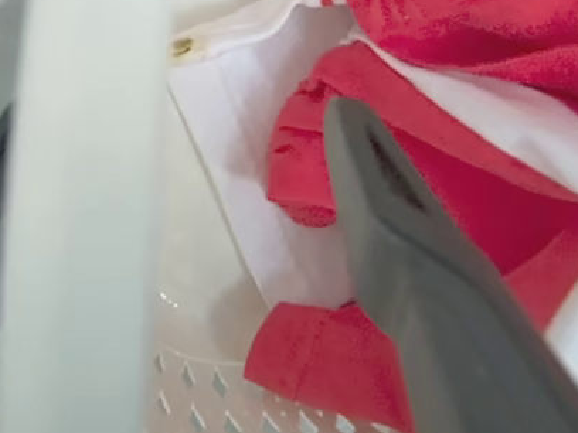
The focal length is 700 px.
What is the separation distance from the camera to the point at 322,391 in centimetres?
20.1

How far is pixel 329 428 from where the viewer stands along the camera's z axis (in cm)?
20.8

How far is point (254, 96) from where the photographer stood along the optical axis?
18.6cm

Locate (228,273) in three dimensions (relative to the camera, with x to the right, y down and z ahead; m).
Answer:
(-0.018, 0.016, 0.212)

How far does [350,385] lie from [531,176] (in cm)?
7.5

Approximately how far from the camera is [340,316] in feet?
0.652

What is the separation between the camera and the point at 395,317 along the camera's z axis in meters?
0.088

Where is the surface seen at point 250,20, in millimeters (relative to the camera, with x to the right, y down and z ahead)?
(-9, -50, 174)

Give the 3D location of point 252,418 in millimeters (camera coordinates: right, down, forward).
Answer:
(-11, 54, 205)

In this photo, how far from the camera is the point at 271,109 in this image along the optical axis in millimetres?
187

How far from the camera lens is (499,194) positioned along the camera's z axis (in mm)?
174

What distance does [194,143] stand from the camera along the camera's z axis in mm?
193

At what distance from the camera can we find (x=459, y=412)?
73 millimetres
